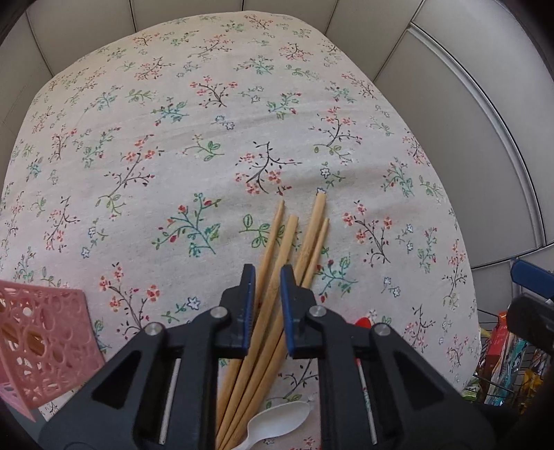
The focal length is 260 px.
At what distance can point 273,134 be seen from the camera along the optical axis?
0.583 feet

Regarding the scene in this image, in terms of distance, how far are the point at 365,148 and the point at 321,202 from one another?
0.08 m

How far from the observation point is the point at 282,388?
116mm

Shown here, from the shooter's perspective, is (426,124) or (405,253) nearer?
(405,253)

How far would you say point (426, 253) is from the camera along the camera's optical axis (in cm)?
16.4

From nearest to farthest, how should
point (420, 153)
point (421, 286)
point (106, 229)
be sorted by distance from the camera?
point (106, 229) → point (421, 286) → point (420, 153)

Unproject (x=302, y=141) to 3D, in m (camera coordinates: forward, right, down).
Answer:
(0.179, 0.032, -0.068)

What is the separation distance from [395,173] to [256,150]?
0.14 metres

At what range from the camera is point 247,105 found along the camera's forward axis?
18.7cm

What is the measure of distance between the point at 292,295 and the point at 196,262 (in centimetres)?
7.9

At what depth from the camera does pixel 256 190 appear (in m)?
0.16

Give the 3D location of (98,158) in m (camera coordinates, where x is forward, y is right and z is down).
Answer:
(0.149, -0.159, -0.056)

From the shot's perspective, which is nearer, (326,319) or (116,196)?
(326,319)

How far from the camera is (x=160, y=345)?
52mm

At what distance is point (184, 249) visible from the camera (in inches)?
5.36

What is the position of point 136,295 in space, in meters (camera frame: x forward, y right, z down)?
(0.120, -0.090, 0.054)

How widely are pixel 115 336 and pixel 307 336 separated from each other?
0.14m

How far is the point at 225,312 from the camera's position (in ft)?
0.22

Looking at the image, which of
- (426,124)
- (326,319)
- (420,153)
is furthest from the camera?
(426,124)

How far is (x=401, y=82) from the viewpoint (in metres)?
0.47

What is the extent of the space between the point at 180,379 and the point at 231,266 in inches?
3.89

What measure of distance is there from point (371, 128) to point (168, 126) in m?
0.21
